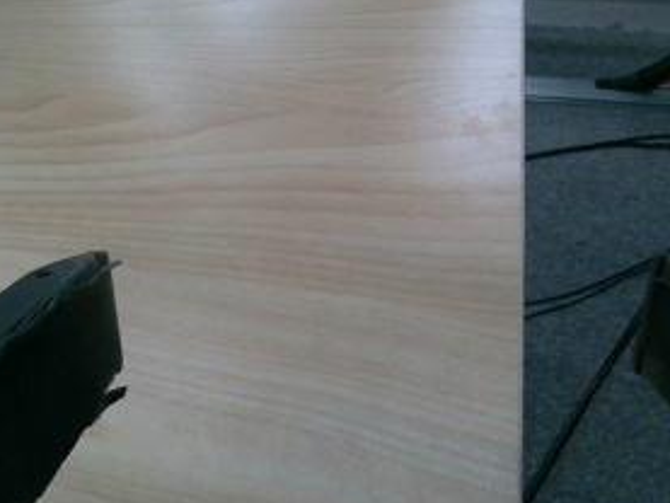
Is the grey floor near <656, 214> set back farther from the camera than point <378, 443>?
Yes
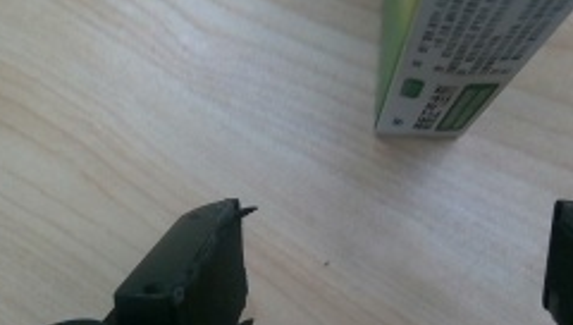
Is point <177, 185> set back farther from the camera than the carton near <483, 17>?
Yes
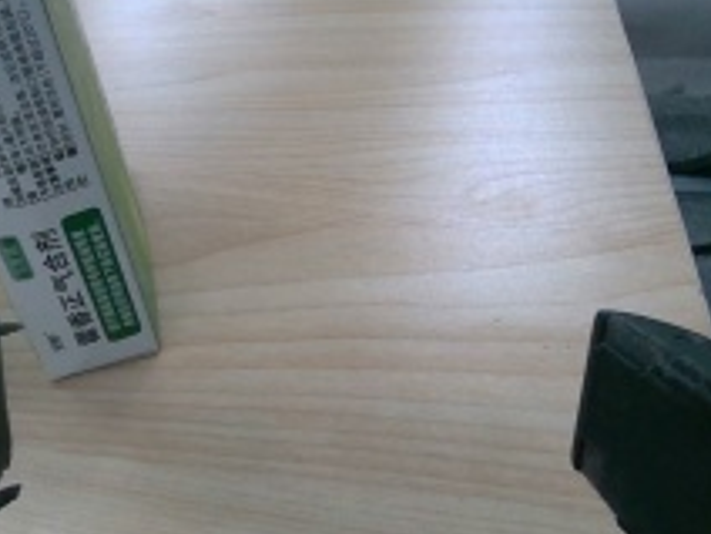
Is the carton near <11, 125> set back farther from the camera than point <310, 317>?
No
